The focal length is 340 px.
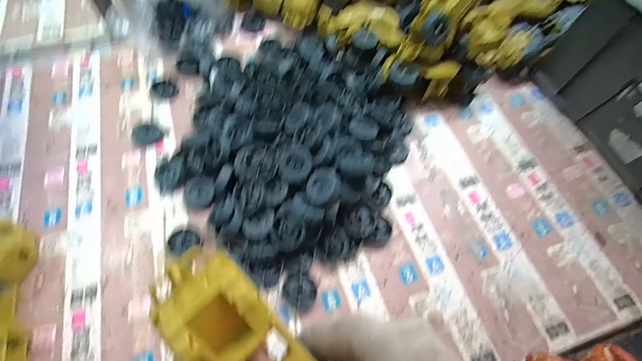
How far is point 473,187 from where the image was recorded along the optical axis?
1.527 feet

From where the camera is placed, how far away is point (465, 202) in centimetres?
45.4

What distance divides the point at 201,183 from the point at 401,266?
0.264m

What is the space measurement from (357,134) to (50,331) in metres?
0.400

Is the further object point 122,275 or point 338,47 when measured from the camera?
point 338,47

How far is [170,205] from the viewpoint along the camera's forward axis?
41.7 cm

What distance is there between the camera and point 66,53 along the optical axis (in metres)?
0.521

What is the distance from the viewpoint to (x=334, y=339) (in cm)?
26.7

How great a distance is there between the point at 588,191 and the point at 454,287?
243 millimetres

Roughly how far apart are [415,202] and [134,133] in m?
0.384

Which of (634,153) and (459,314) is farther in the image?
(634,153)

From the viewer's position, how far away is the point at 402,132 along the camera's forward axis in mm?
490

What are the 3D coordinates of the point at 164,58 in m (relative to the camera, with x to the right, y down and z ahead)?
(-0.244, -0.190, 0.517)

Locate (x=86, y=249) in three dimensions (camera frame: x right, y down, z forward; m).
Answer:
(-0.272, 0.080, 0.392)

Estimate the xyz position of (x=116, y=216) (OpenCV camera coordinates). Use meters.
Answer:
(-0.249, 0.044, 0.410)

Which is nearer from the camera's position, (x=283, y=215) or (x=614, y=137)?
(x=283, y=215)

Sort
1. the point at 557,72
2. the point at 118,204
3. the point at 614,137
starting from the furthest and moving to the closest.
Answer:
the point at 557,72, the point at 614,137, the point at 118,204

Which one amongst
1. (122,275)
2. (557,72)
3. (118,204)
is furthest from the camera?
(557,72)

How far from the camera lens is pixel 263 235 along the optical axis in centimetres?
38.7

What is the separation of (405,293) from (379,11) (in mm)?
416

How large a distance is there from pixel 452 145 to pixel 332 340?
1.106 ft

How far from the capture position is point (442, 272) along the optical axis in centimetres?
40.9

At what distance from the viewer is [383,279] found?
1.316 ft
